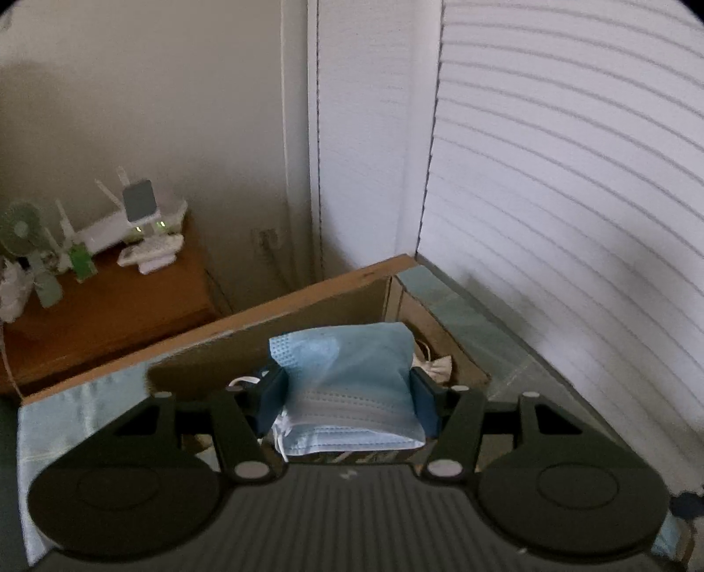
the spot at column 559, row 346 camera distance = 296 millimetres
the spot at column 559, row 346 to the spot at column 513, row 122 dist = 239 millimetres
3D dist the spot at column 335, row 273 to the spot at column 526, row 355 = 649 millimetres
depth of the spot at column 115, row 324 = 415 millimetres
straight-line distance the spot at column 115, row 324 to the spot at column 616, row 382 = 655 millimetres
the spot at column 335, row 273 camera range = 906 millimetres
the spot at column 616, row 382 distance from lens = 234 millimetres
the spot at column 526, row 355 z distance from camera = 309 millimetres
